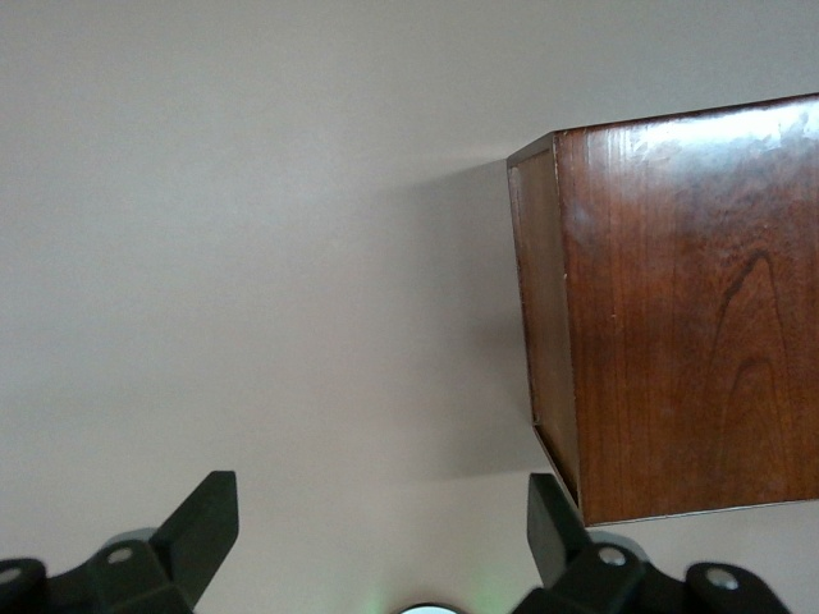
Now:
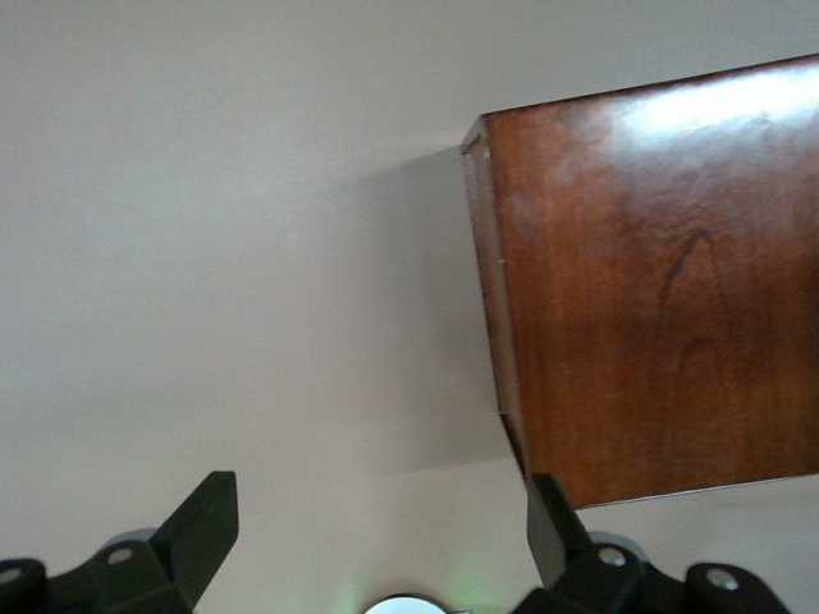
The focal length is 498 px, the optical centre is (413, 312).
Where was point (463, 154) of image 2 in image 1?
[510, 167]
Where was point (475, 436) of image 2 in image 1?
[507, 447]
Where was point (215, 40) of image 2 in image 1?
[268, 46]
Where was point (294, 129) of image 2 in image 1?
[343, 137]
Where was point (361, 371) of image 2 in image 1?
[397, 379]
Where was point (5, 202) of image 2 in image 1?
[49, 200]
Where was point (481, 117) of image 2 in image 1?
[552, 133]
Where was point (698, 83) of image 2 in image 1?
[766, 108]
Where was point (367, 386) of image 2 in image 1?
[402, 394]
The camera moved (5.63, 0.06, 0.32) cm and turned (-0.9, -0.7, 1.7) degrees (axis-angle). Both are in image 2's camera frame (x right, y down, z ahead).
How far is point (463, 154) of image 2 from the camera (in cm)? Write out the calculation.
Same point in image 1: (510, 167)
Lens distortion: small
With the camera's turn undone = (510, 167) rotated by (0.9, 0.7, -1.7) degrees = (512, 155)
Parallax in x = 512 - 463 = 49 px
Pixels from centre = 512 - 413 = 99 px
Depth = (focal length * move right - pixels from centre * move ahead) / parallax = (498 * 5.63 - 99 * 0.32) / 49 = (2803.74 - 31.68) / 49 = 2772.06 / 49 = 56.6 cm
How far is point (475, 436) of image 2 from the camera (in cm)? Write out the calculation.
Same point in image 1: (507, 447)
Lens distortion: small
With the camera's turn undone = (507, 447) rotated by (0.9, 0.7, -1.7) degrees = (517, 436)
Parallax in x = 517 - 475 = 42 px
Pixels from centre = 517 - 413 = 104 px
Depth = (focal length * move right - pixels from centre * move ahead) / parallax = (498 * 5.63 - 104 * 0.32) / 42 = (2803.74 - 33.28) / 42 = 2770.46 / 42 = 66.0 cm
